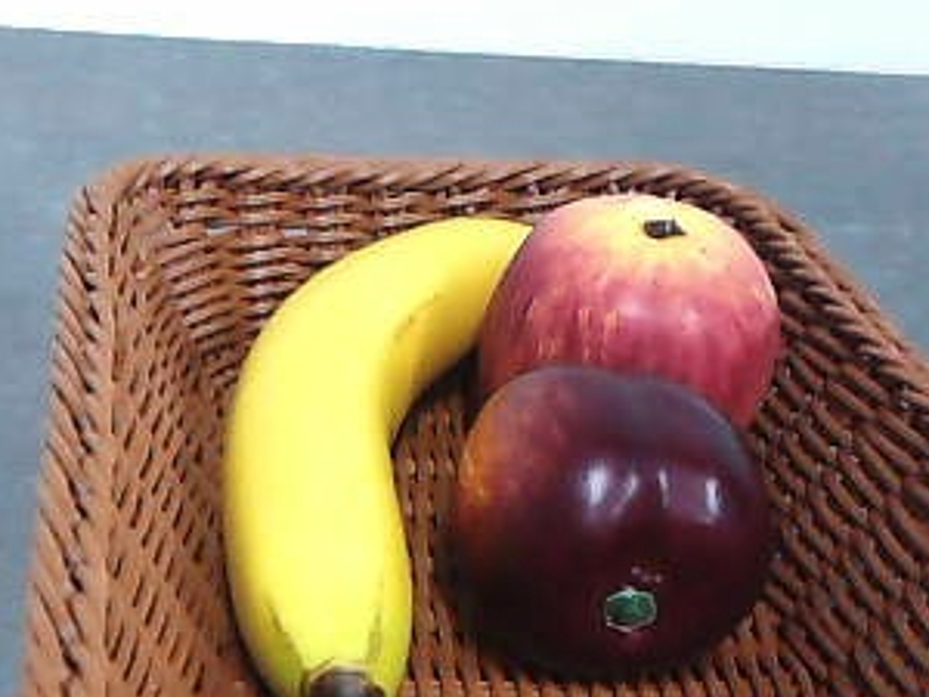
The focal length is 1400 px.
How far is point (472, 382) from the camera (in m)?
0.384
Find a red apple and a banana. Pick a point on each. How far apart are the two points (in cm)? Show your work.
Red apple: pixel (639, 283), depth ≈ 31.7 cm
Banana: pixel (335, 370), depth ≈ 32.0 cm
Difference in the image plane ≈ 7.1 cm
Depth difference = 32.0 − 31.7 = 0.3 cm
Total distance = √(difference in the image plane² + depth difference²) = √(7.1² + 0.3²) = 7.1 cm
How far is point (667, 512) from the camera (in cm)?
27.0
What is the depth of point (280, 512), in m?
0.280
